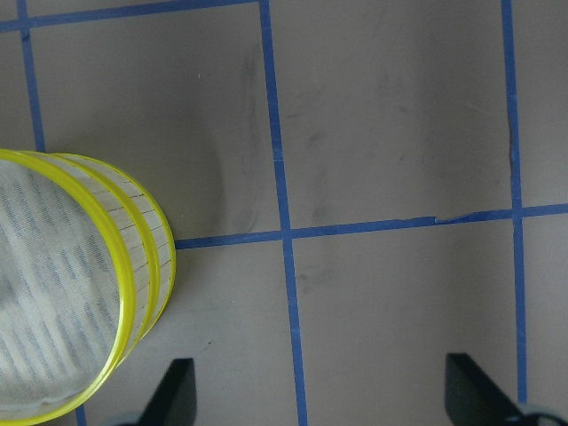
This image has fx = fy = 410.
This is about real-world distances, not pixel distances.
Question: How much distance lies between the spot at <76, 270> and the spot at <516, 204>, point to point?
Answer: 41.7 cm

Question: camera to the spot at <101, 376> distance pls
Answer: 32.0 cm

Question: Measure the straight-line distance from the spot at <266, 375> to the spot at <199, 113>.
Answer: 28.4 cm

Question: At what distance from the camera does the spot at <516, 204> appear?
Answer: 41.5 cm

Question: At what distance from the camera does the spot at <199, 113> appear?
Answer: 41.1 cm

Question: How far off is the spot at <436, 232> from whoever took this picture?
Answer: 42.0 cm

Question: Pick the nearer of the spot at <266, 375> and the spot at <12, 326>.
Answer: the spot at <12, 326>

